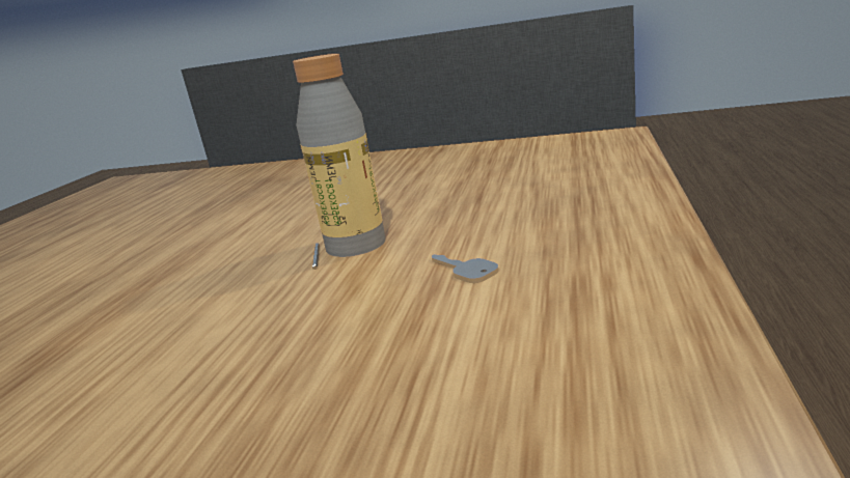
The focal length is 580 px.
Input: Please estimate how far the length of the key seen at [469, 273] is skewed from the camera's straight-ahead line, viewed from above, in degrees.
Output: 37
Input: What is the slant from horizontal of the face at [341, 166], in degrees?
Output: 90
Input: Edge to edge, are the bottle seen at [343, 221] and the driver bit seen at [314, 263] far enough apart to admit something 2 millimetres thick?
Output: Yes
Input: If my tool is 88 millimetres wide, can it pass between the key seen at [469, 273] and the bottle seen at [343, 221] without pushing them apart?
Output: No
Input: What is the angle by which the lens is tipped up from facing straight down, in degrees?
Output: 68
